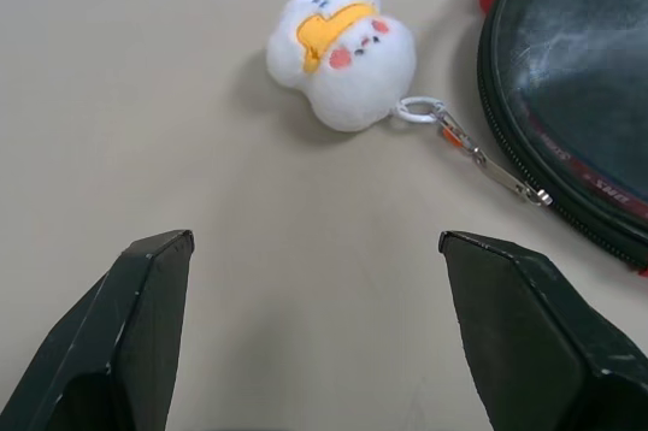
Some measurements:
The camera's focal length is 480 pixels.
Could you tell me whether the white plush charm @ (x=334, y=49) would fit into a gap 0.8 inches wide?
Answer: no
